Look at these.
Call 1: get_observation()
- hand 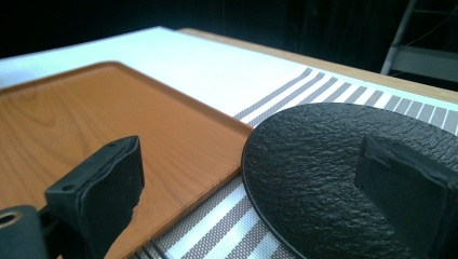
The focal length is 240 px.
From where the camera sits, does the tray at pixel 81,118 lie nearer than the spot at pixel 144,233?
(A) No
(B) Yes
A
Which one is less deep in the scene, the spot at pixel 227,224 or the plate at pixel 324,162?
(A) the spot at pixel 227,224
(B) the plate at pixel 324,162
A
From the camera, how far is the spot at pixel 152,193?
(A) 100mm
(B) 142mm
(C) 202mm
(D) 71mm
C
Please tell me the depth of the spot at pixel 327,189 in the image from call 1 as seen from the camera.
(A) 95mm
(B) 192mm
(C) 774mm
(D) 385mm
B
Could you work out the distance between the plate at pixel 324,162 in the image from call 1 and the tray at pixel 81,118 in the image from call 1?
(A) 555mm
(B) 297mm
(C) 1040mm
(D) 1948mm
B
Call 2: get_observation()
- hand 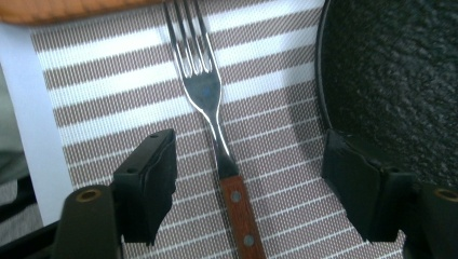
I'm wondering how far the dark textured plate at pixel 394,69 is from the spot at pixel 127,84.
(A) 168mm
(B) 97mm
A
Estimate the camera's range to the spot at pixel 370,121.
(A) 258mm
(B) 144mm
B
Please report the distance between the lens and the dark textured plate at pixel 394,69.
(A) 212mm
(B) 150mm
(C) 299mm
B
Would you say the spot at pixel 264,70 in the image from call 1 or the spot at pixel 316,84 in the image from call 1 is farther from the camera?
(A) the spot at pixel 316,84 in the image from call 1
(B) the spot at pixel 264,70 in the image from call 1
B
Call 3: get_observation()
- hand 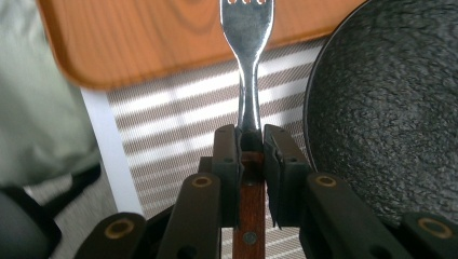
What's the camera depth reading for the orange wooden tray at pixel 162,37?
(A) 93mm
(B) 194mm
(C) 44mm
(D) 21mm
B
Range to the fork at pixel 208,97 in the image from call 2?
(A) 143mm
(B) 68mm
A
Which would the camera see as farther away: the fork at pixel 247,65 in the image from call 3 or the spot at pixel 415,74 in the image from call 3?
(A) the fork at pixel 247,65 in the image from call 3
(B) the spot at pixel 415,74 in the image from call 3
B
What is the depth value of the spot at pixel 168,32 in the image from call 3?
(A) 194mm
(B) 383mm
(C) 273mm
A
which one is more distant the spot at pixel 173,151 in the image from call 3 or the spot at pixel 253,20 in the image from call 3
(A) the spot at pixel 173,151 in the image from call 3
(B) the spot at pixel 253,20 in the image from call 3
A
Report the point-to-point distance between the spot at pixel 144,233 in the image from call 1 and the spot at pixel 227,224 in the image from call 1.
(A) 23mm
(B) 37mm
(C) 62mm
C
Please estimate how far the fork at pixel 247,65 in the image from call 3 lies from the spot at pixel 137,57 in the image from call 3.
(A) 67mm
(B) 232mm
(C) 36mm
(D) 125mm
D
